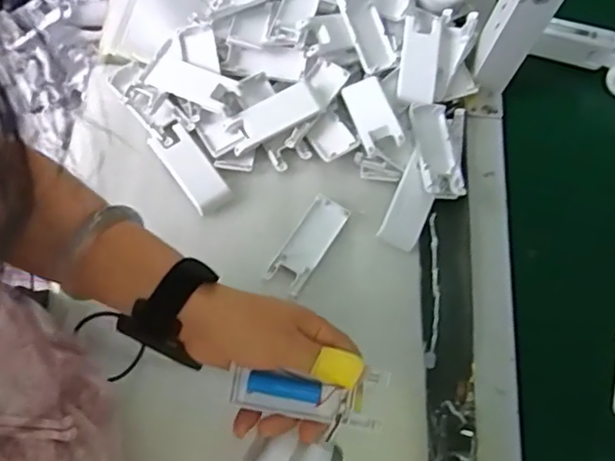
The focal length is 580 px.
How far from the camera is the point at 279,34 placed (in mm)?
611

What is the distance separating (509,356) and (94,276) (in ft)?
1.305

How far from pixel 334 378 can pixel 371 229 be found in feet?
0.795

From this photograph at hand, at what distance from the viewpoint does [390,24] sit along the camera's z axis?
643mm

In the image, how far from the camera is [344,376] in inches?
14.45

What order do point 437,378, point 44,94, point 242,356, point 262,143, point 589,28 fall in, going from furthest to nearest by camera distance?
point 44,94 > point 589,28 > point 262,143 > point 437,378 > point 242,356

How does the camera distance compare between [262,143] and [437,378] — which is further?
[262,143]

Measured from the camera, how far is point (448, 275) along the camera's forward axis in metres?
0.591

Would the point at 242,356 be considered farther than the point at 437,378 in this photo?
No

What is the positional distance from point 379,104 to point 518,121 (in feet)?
0.868

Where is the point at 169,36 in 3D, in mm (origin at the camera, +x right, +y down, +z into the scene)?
(-151, -212, 637)

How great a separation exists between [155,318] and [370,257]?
245 mm

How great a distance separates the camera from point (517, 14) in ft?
1.864

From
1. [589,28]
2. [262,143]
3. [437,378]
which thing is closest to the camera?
[437,378]

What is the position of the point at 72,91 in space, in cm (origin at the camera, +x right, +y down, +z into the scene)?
(-30.3, -18.0, 74.5)

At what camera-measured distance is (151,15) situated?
2.168ft

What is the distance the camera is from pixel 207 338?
37.1 centimetres

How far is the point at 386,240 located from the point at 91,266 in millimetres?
301

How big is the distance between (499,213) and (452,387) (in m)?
0.198

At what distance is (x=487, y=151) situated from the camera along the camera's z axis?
64.9cm

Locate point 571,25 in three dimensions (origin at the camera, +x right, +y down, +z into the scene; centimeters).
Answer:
(29.3, -22.7, 67.0)

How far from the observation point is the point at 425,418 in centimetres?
53.0
